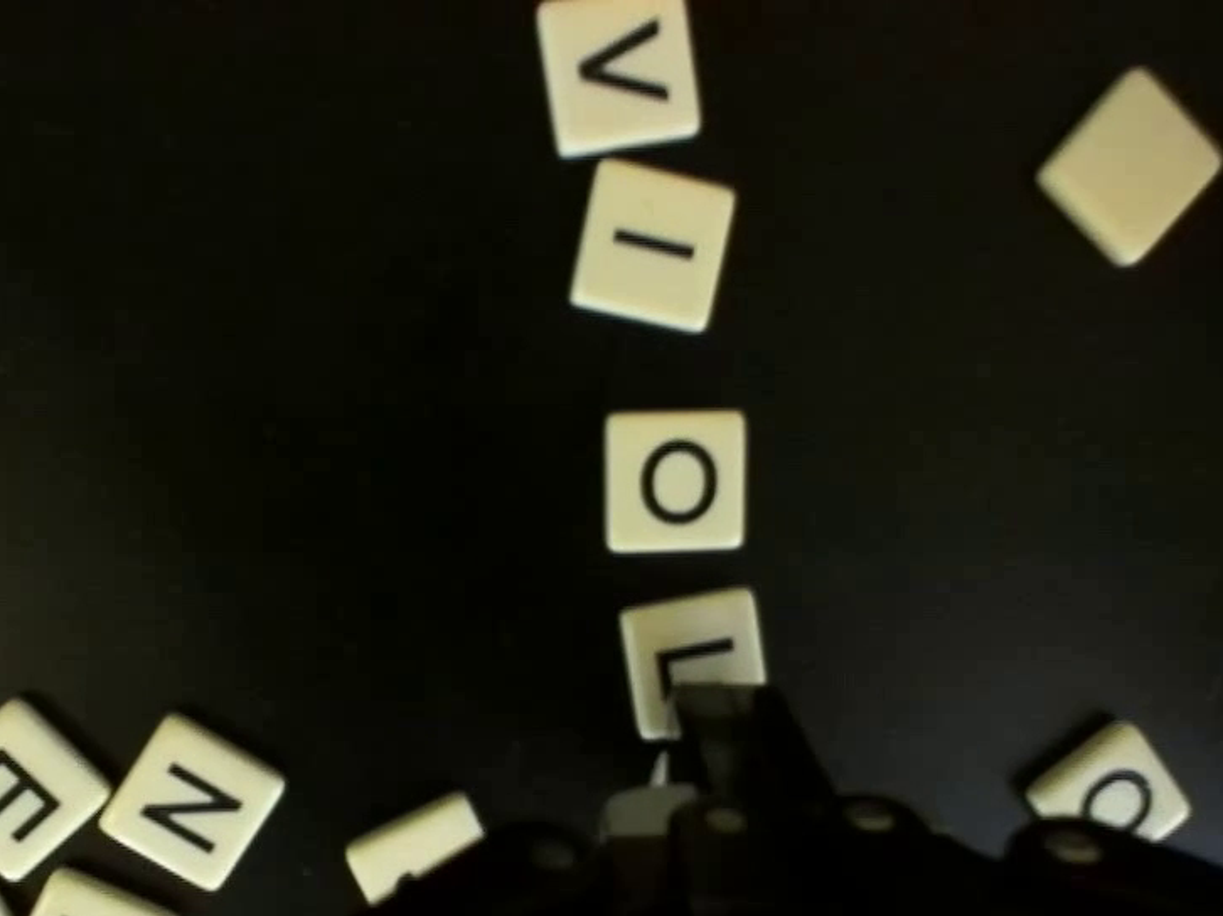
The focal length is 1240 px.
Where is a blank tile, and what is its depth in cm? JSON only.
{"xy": [1132, 167], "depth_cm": 16.6}
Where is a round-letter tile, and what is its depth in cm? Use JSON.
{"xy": [1112, 782], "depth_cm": 18.1}
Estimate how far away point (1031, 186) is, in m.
0.166
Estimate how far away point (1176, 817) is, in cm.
18.4
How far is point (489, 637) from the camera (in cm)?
16.9
